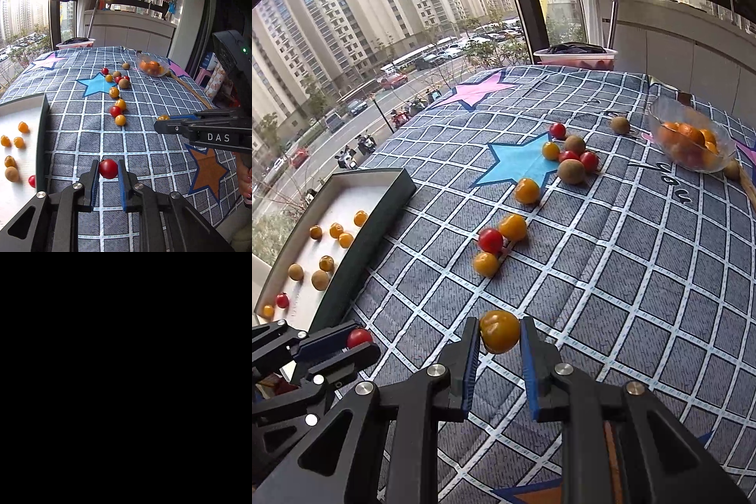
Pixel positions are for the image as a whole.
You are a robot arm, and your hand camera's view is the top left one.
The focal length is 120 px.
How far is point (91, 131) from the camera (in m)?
0.210
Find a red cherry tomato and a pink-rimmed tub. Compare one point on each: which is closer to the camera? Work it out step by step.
Red cherry tomato: at (107, 168), depth ≈ 11.2 cm
Pink-rimmed tub: at (76, 44), depth ≈ 78.3 cm
Comparison: 11.2 < 78.3
Closer: red cherry tomato
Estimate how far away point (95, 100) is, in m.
0.262
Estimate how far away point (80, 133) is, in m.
0.205
